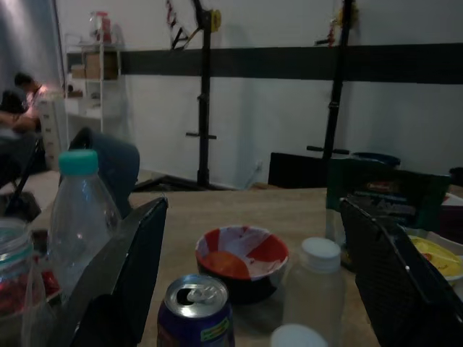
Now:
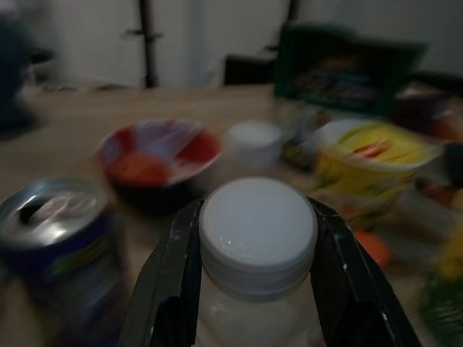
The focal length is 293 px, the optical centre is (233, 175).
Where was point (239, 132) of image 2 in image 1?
[310, 247]
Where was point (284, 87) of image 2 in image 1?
[335, 202]
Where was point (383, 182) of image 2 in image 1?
hidden
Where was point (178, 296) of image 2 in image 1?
on the gripper
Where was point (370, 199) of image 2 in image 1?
hidden
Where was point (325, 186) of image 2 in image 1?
hidden
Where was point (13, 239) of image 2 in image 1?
[177, 315]
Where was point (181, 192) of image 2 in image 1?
[260, 287]
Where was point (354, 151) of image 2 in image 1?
hidden
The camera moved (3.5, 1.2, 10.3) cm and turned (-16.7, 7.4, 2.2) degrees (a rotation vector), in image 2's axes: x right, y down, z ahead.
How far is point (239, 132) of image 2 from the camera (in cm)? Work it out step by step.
Same point in image 1: (310, 247)
Lens distortion: small
Without the rotation = (310, 247) rotated by (16.7, -7.4, -2.2) degrees = (270, 157)
Parallax in x = 270 - 239 = 31 px
Pixels from centre = 270 - 233 = 37 px
Depth = (focal length * move right - pixels from centre * move ahead) / parallax = (293 * 3.5 - 37 * 10.3) / 31 = (1025.5 - 381.1) / 31 = 644.4 / 31 = 20.8 cm
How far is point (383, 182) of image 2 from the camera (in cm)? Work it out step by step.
Same point in image 1: hidden, so can't triangulate
Estimated depth ~ 24.3 cm
